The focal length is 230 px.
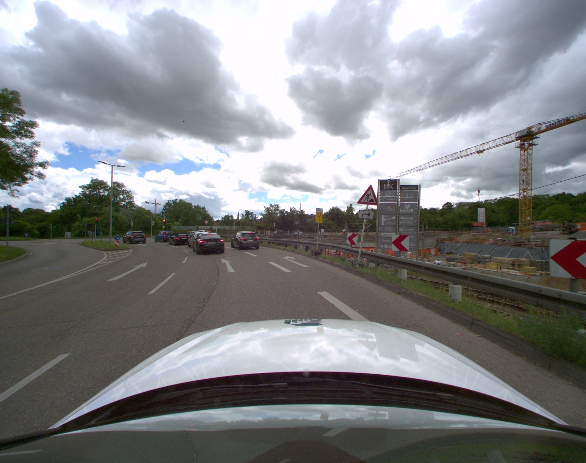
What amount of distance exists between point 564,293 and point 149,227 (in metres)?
74.9

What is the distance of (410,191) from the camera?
8.10m

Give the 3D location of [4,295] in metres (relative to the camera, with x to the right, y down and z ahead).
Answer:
(-7.50, 1.64, 6.26)

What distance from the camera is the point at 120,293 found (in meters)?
6.19

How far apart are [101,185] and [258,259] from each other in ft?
215

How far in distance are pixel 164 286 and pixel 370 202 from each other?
24.3 feet

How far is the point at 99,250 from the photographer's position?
21066 mm

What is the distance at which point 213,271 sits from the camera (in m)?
9.15

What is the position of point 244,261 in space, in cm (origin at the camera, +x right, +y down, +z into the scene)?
(-248, 152, 1194)

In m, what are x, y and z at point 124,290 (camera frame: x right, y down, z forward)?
(-4.56, 1.59, 6.44)

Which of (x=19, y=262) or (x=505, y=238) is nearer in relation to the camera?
(x=19, y=262)

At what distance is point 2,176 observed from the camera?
12752 millimetres

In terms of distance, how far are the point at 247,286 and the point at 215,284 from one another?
1.06 m

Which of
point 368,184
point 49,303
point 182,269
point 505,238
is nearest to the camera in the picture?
point 49,303

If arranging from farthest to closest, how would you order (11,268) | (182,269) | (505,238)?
(505,238), (11,268), (182,269)

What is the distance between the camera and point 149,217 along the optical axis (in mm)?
56289

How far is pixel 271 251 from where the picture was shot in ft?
56.3

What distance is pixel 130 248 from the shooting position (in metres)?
22.7

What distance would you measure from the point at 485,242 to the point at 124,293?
274ft

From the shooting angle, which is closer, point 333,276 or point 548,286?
point 333,276

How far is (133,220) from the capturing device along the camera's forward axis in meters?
61.3

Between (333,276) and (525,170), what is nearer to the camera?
(333,276)

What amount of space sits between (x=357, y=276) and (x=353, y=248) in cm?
5576
